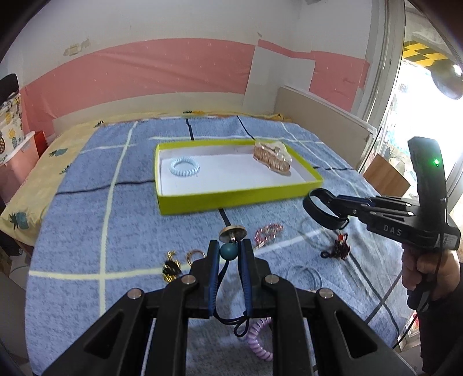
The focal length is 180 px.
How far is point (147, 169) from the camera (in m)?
0.290
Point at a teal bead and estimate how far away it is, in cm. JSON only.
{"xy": [228, 251], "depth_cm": 11.2}
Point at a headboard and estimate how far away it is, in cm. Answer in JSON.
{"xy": [324, 121], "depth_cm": 96.0}
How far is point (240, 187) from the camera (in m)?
0.287
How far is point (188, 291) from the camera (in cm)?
6.5
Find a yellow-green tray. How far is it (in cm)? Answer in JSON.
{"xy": [237, 199], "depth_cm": 24.3}
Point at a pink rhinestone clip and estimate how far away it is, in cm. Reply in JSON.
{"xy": [267, 231], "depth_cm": 22.2}
